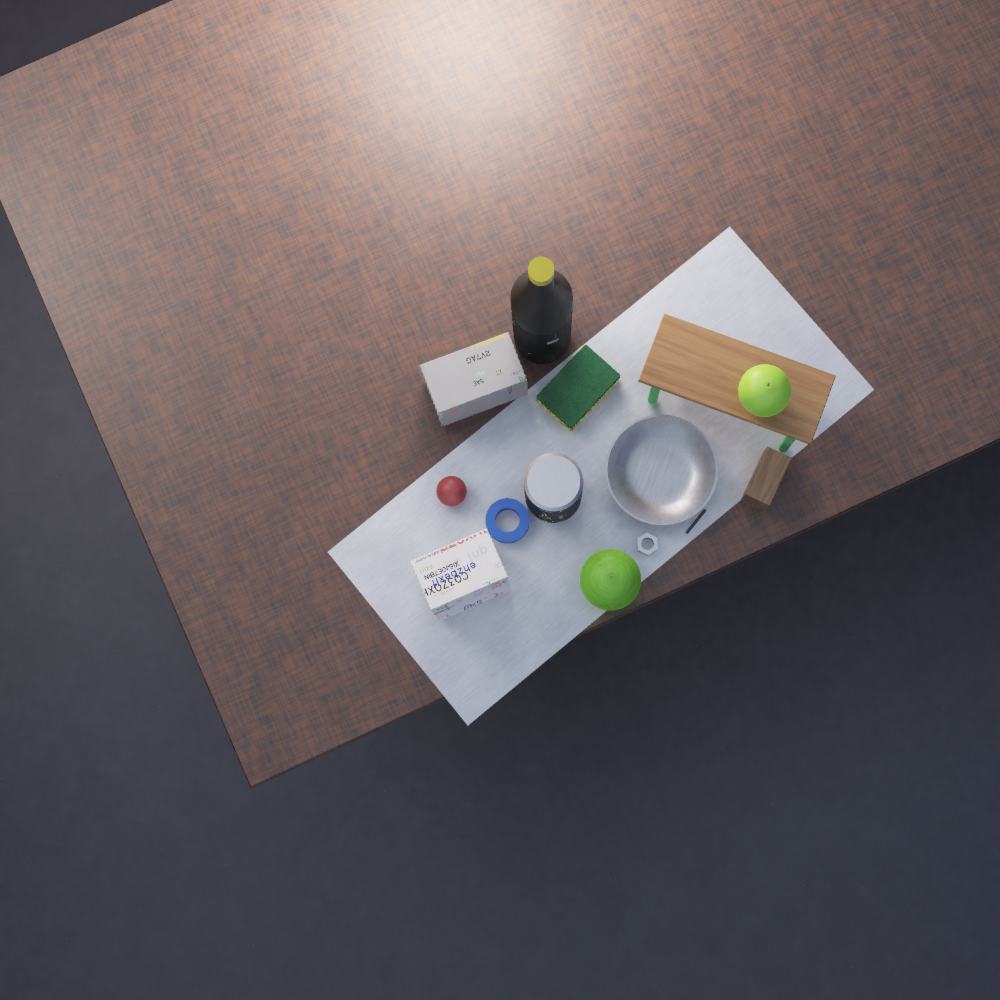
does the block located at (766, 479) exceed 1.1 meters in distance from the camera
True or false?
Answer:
True.
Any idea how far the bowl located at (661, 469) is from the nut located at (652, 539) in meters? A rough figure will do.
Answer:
0.1
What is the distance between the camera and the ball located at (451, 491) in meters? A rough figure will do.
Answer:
2.1
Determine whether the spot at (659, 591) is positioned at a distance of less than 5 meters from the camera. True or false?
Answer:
True.
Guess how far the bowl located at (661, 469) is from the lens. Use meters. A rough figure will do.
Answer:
2.1
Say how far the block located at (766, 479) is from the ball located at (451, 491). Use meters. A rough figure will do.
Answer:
0.4
